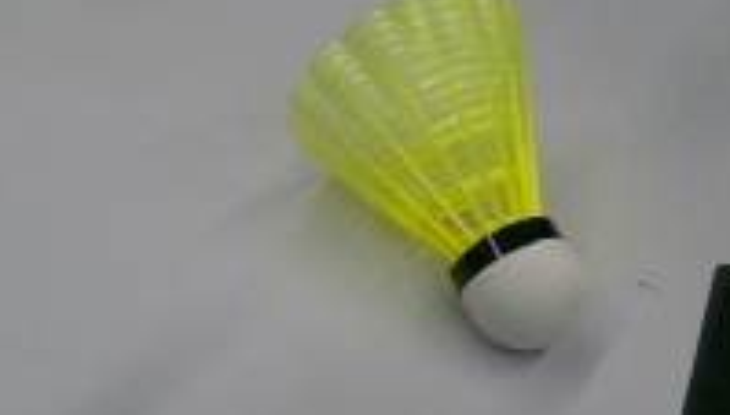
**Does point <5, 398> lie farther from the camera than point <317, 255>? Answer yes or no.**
No

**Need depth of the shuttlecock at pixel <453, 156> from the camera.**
7.4 inches

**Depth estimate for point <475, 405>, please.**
7.1 inches

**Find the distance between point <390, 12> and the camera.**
7.6 inches

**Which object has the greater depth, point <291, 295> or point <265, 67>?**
Point <265, 67>

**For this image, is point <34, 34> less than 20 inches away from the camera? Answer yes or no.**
Yes

